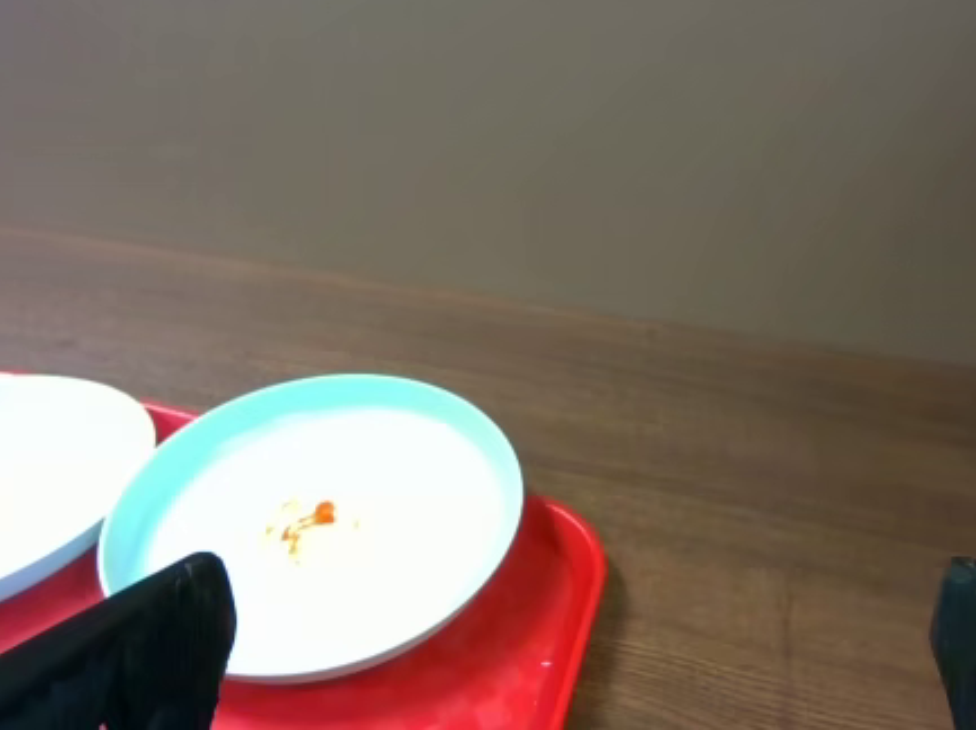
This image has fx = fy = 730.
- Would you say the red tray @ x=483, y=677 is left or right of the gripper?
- Pretty sure it's left.
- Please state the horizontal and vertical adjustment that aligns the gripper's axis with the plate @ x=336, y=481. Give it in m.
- You'd move 0.127 m left and 0.157 m down.
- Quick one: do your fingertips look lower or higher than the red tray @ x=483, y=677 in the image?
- The fingertips are higher in the image.
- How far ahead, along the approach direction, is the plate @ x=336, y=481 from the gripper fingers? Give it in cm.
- The plate @ x=336, y=481 is 23.1 cm ahead.
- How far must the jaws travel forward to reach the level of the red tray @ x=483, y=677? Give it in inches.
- Estimated 5.4 in.
